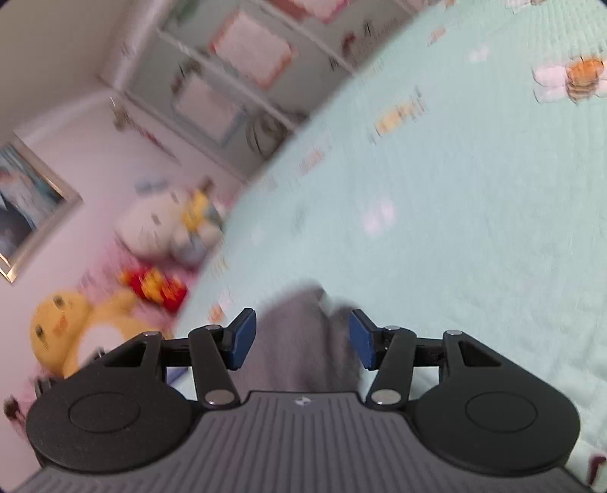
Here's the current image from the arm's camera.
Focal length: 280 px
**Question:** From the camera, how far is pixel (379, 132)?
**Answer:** around 12.2 inches

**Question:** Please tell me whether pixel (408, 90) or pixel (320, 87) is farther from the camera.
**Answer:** pixel (320, 87)

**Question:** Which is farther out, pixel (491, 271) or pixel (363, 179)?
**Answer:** pixel (363, 179)

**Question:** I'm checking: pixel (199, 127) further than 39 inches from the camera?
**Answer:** yes

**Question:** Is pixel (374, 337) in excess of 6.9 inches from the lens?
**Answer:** no

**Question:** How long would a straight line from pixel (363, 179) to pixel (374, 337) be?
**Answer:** around 9.6 inches

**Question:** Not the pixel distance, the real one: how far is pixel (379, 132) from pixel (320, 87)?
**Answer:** around 80.0 inches

